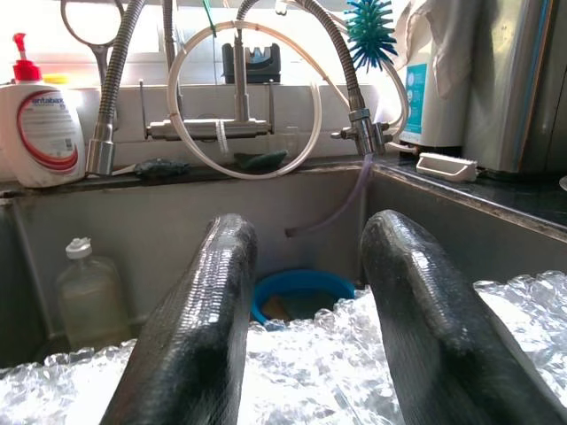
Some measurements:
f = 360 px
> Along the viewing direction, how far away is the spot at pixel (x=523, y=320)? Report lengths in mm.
Its depth is about 135 mm.
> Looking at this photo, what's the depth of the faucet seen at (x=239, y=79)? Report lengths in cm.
Approximately 51.0 cm.
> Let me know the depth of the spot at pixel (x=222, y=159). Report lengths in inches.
It's about 21.4 in away.
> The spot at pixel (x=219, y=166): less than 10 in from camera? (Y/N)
N.
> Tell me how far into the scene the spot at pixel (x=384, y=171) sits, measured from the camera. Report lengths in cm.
The camera is 53.1 cm from the spot at pixel (x=384, y=171).
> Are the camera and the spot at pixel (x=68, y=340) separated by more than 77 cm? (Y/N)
N.
